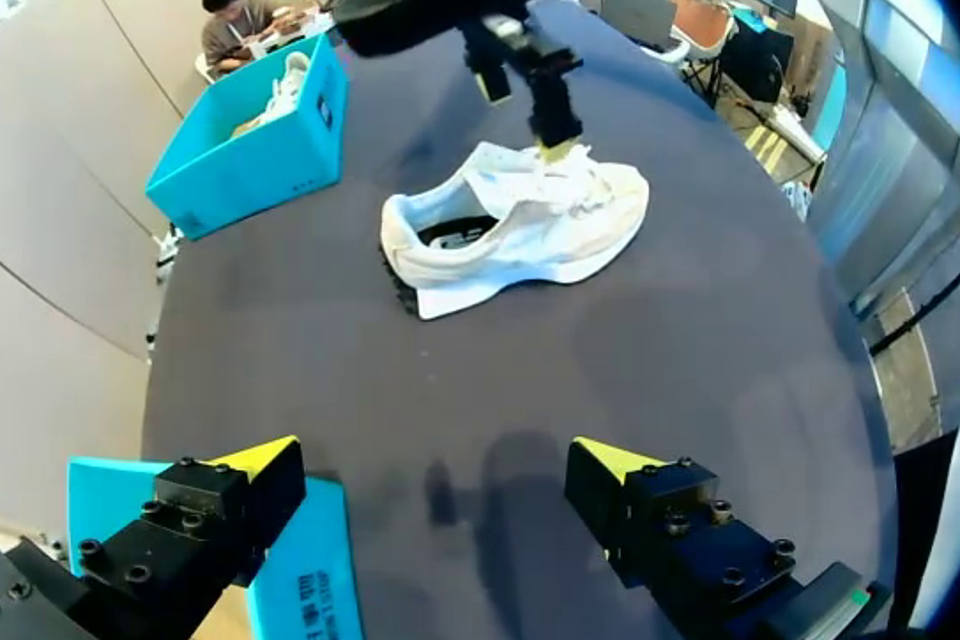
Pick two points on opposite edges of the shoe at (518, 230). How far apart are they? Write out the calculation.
Real span ≈ 13.1 cm
Endpoints: (497, 146), (531, 280)
Apparent span = √((531 - 497)² + (280 - 146)²) = 138 px
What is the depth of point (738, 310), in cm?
30.4
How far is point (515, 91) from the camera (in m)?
0.553
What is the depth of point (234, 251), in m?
0.507
